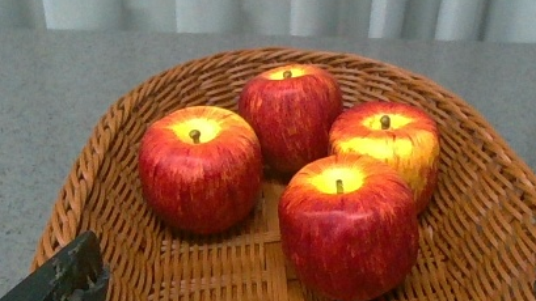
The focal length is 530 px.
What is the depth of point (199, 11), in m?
0.64
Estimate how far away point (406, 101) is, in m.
0.37
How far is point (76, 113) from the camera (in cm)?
46.1
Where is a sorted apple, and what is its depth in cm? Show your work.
Pixel: (347, 224)
Opposite edges: (281, 236), (416, 219)
Apparent size = √((416 − 281)² + (236 − 219)²) = 136 px
Actual size ≈ 6.6 cm
Depth = focal length × actual size ÷ apparent size = 530 × 6.6 ÷ 136 = 25.7 cm
